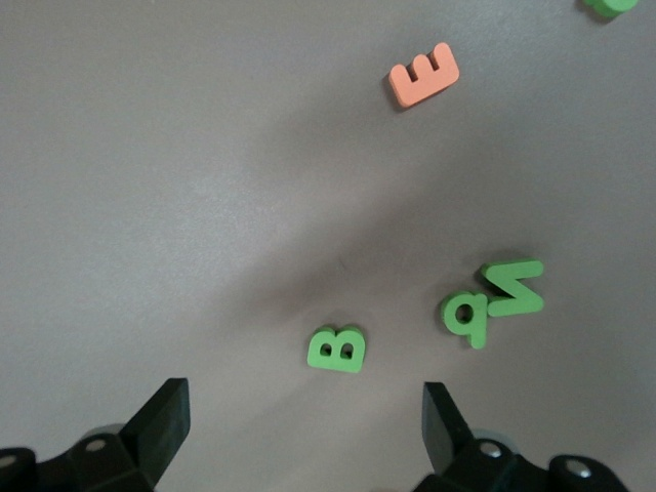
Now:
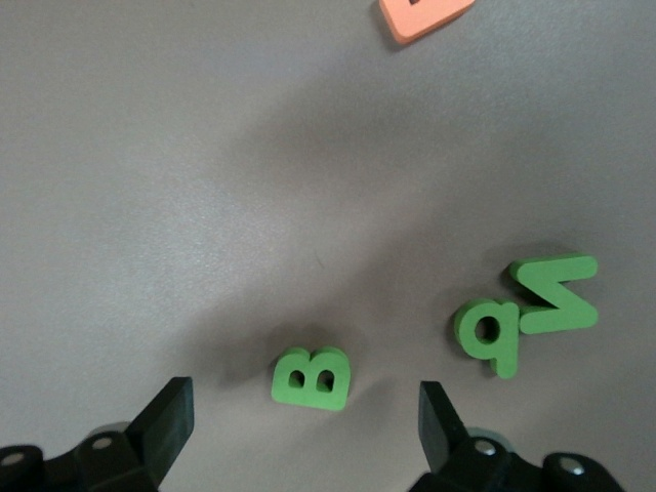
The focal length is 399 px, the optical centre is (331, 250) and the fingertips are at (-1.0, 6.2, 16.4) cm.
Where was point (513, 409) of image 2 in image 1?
[482, 372]
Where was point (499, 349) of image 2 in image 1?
[473, 327]
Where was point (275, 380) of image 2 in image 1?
[310, 351]
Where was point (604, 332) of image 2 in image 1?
[548, 315]
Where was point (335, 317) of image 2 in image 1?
[354, 304]
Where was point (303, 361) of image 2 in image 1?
[331, 336]
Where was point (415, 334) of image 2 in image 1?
[412, 316]
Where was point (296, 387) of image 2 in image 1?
[325, 355]
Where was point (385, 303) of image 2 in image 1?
[390, 293]
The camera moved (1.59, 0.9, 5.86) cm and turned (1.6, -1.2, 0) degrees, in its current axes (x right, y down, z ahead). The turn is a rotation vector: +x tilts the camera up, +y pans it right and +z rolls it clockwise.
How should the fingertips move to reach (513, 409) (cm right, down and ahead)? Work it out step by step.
Same point in image 1: (482, 372)
Lens distortion: small
Corrected for the turn = (482, 372) rotated by (-1.6, 1.2, 0) degrees = (493, 385)
Parallax in y = 385 − 409 = -24 px
Pixels from centre = 385 − 250 = 135 px
Depth = (focal length × move down − pixels from centre × move ahead) ÷ parallax = (399 × 0.9 − 135 × 5.86) ÷ (-24) = (359.1 − 791.1) ÷ (-24) = -432 ÷ (-24) = 18.0 cm
Right of the camera ≈ 8.3 cm
Down from the camera ≈ 7.3 cm
Offset = (right, down, depth) − fingertips = (8.3, 7.3, 18.0) − (-1.0, 6.2, 16.4) = (9.3, 1.1, 1.6) cm
Is that point where the fingertips would close? no
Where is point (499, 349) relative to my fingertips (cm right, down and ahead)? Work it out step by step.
Same point in image 1: (473, 327)
Lens distortion: small
Corrected for the turn = (473, 327) rotated by (-1.6, 1.2, 0) degrees = (483, 339)
Parallax in x = 483 − 499 = -16 px
Pixels from centre = 483 − 331 = 152 px
Depth = (focal length × move right − pixels from centre × move ahead) ÷ parallax = (399 × 1.59 − 152 × 5.86) ÷ (-16) = (634.41 − 890.72) ÷ (-16) = -256.31 ÷ (-16) = 16.0 cm
Right of the camera = (x − centre x) × depth ÷ focal length = (499 − 331) × 16.0 ÷ 399 = 6.7 cm
Down from the camera = (y − centre y) × depth ÷ focal length = (349 − 250) × 16.0 ÷ 399 = 4.0 cm
Offset = (right, down, depth) − fingertips = (6.7, 4.0, 16.0) − (-1.0, 6.2, 16.4) = (7.7, -2.2, -0.4) cm
Is that point where the fingertips would close? no
